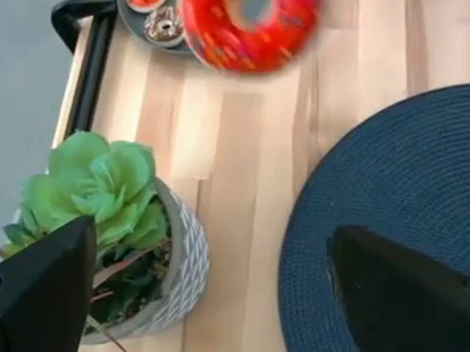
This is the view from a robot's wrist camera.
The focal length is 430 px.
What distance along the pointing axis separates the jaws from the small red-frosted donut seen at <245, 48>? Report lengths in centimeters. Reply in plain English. Depth-wise, along the approach, the small red-frosted donut seen at <245, 48> lies in front of the fingers by 4.5 centimeters.
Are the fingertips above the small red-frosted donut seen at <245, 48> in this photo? No.
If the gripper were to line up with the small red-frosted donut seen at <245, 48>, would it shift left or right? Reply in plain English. Aligning the TCP with the small red-frosted donut seen at <245, 48> requires a shift to the right.
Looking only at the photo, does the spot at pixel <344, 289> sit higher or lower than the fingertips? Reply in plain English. In the photo, the spot at pixel <344, 289> appears lower than the fingertips.
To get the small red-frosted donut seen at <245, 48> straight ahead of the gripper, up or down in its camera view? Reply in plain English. To face the small red-frosted donut seen at <245, 48> head-on, the arm should shift in its camera frame up.
